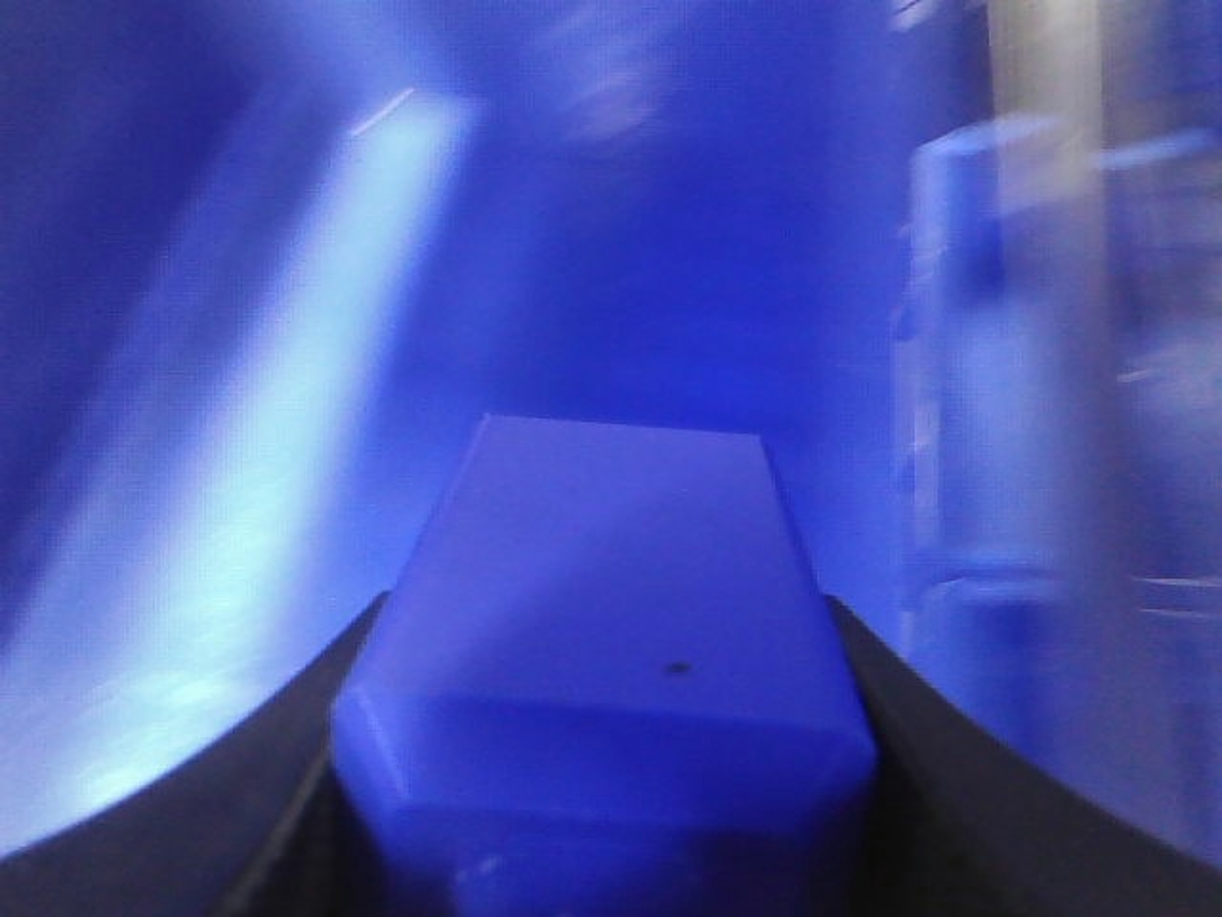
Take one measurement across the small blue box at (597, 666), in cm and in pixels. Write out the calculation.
Actual size ≈ 4.5 cm
Edges: (354, 666), (848, 666)
Apparent size = 848 − 354 = 494 px
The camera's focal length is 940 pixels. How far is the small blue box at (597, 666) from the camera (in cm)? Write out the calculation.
Distance = focal length × actual size ÷ apparent size = 940 × 4.5 ÷ 494 = 8.6 cm
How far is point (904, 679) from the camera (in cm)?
9.6
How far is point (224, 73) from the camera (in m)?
0.489
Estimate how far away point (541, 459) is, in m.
0.132
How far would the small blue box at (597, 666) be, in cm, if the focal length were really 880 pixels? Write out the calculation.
Distance = focal length × actual size ÷ apparent size = 880 × 4.5 ÷ 494 = 8.0 cm
